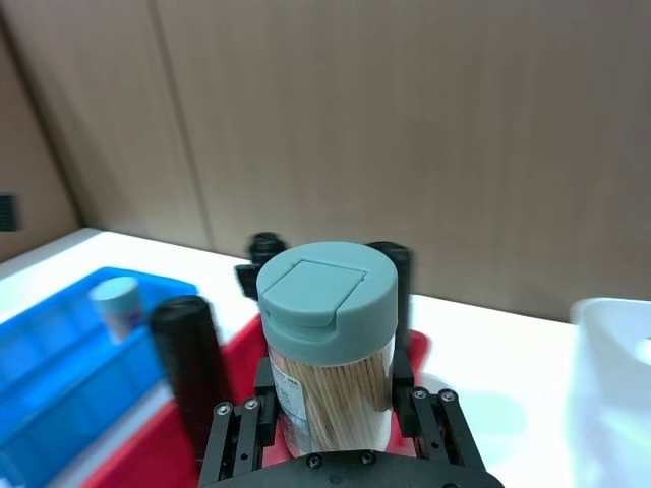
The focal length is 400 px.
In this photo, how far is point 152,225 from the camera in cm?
77.6

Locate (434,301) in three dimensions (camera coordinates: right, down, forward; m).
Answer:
(0.147, 0.075, 0.529)

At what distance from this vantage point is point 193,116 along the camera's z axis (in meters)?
0.60

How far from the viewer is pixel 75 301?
0.51 metres

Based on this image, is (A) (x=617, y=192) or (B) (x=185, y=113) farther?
(B) (x=185, y=113)

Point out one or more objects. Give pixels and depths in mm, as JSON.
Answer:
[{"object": "swab jar", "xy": [328, 306], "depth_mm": 112}]

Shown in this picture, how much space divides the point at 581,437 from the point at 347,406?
314mm

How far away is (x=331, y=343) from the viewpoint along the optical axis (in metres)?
0.11

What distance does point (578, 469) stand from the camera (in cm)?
31.1

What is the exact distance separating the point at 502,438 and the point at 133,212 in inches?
28.62

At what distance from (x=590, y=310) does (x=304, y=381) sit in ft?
0.93

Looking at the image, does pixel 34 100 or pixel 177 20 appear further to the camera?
pixel 34 100

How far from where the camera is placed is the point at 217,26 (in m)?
0.52

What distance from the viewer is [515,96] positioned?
15.25 inches

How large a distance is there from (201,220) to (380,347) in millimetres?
624

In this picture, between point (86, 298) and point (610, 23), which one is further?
point (86, 298)

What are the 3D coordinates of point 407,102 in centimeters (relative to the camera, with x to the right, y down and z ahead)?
(9.2, -15.7, 44.1)

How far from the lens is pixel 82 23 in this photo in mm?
626
